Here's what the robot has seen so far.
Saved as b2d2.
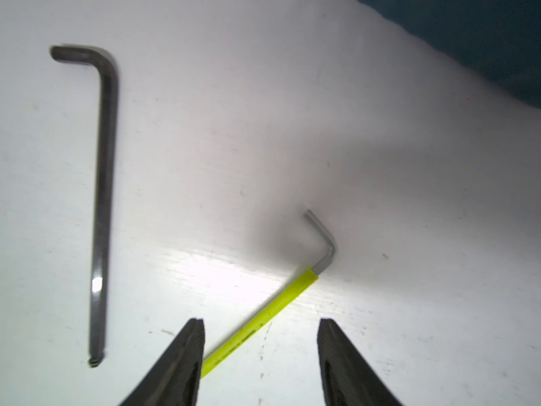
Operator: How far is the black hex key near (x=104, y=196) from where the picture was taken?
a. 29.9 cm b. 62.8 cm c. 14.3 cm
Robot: c.
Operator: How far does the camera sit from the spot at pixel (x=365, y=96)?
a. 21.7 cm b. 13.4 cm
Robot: b.
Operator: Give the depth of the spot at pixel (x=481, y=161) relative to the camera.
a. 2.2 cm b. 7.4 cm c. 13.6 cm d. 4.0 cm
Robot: c.
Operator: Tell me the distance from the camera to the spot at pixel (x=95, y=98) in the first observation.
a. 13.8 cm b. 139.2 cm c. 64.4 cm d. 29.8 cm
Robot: a.
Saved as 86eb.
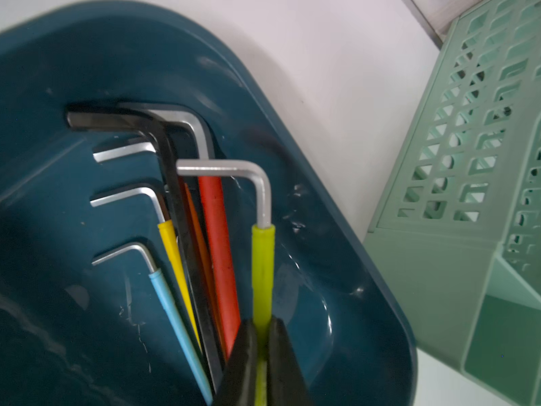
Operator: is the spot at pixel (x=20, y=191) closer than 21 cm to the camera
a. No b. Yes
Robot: b.
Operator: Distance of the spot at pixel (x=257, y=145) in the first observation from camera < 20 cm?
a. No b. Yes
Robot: b.
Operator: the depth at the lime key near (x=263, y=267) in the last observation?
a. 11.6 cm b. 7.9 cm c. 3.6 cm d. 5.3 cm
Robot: b.
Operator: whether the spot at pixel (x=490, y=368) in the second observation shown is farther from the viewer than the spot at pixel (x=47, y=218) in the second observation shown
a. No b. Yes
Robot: b.
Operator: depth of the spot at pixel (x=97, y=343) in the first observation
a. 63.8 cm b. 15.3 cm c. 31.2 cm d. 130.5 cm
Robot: b.
